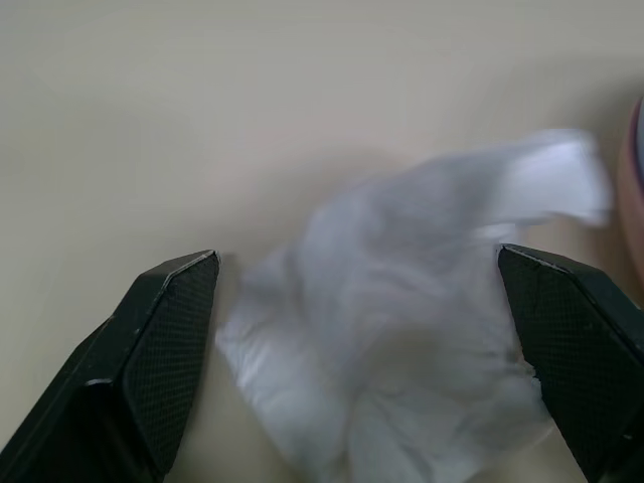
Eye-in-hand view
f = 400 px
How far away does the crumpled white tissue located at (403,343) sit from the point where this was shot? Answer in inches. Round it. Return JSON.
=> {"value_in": 3}
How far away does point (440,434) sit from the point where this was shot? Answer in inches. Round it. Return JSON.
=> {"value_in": 3}
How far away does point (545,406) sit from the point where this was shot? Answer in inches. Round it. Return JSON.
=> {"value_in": 3}
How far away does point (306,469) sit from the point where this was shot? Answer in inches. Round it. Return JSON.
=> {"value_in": 3}
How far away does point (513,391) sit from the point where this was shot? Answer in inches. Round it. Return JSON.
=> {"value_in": 3}
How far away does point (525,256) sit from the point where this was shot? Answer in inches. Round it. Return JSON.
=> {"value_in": 3}
